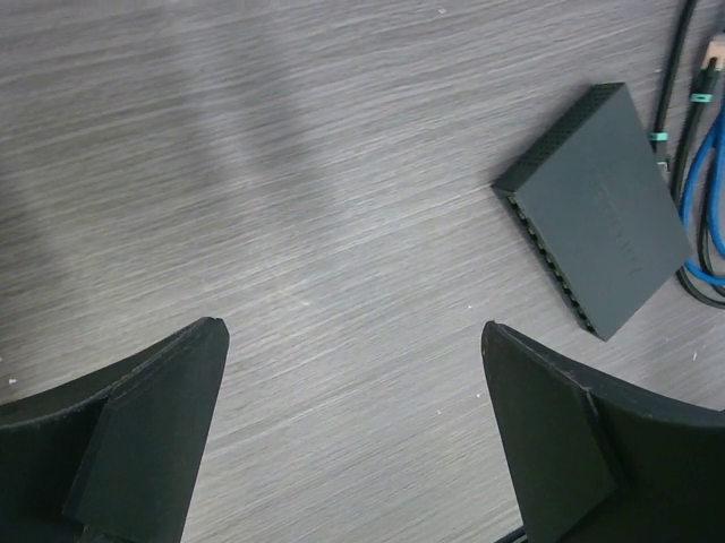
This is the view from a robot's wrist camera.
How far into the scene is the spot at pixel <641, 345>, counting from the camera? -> Approximately 39.8 cm.
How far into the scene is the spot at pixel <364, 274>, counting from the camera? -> Approximately 27.8 cm.
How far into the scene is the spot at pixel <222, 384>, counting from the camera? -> Approximately 26.7 cm.
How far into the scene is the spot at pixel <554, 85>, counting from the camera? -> Approximately 28.3 cm.
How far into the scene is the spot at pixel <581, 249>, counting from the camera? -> Approximately 30.2 cm.
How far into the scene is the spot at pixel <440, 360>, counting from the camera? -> Approximately 32.0 cm.
